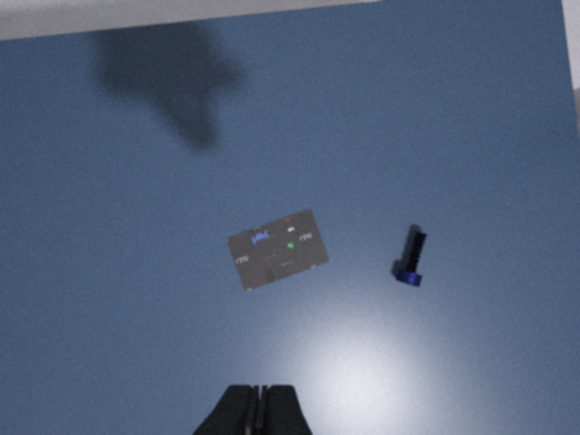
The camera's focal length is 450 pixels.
- measured depth of the surface at <263, 26>: 43.5 cm
- the card near <278, 249> distance to camera: 43.0 cm
- the bolt near <412, 263> distance to camera: 41.5 cm
- closer to camera (the surface at <9, 6> vs the surface at <386, 423>): The surface at <386, 423>
- the surface at <172, 129> depth value: 43.2 cm
